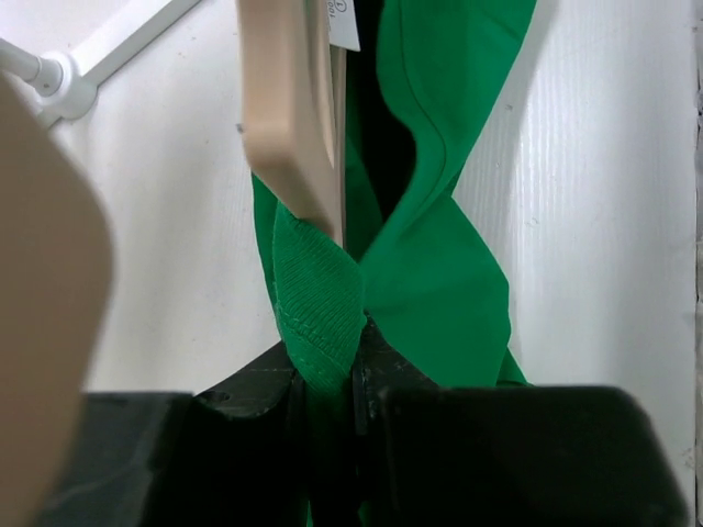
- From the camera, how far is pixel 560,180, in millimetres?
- 294 mm, roughly.
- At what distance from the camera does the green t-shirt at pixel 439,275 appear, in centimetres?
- That's 27.0 cm.
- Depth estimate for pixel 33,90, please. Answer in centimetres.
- Its depth is about 41.4 cm.
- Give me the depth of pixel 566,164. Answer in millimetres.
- I'd say 294 mm.
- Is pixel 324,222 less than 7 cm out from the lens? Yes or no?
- No
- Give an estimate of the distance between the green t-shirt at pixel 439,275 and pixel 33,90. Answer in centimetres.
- That's roughly 43.1 cm.
